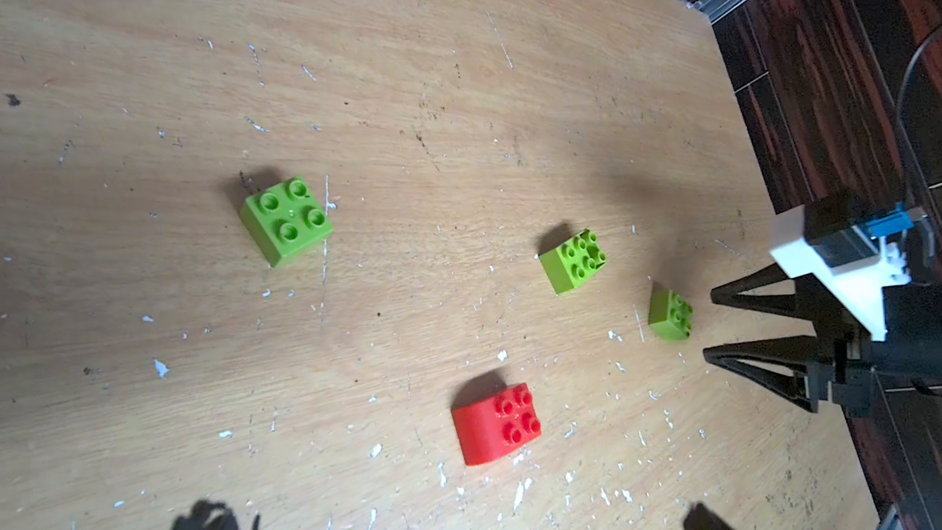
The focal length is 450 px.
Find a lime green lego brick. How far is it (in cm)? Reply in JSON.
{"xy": [286, 221], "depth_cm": 22.6}
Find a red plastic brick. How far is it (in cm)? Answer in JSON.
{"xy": [495, 425], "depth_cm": 26.4}
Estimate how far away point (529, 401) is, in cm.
27.8
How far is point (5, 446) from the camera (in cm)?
16.6
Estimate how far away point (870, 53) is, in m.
0.584
